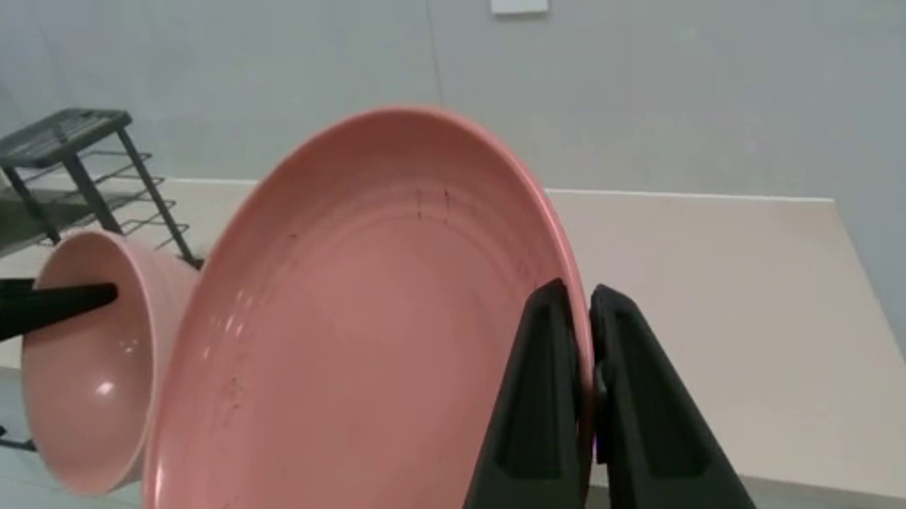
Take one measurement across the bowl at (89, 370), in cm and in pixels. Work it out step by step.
Physical size ≈ 14.7 cm
Edge pixels: (59, 479), (127, 239)
Size in pixels = √((127 - 59)² + (479 - 239)²) = 249 px
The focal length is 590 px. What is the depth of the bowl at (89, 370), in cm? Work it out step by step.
Depth = focal length · physical size / size in pixels = 590 · 14.7 / 249 = 34.8 cm
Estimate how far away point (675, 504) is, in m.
0.076
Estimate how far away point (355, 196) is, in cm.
17.5
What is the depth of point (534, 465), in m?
0.081
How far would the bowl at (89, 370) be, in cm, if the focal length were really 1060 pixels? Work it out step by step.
Depth = focal length · physical size / size in pixels = 1060 · 14.7 / 249 = 62.6 cm
